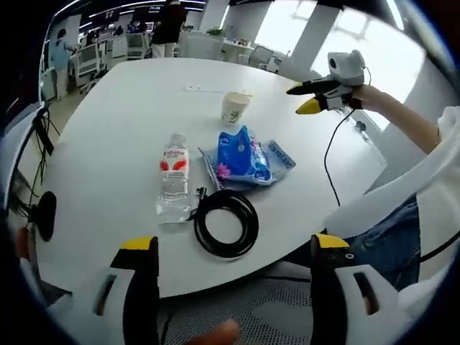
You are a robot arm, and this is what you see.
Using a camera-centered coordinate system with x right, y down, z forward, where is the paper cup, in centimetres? [-0.1, -15.9, 36.2]
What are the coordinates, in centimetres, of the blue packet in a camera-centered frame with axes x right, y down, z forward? [1.9, -2.4, 30.0]
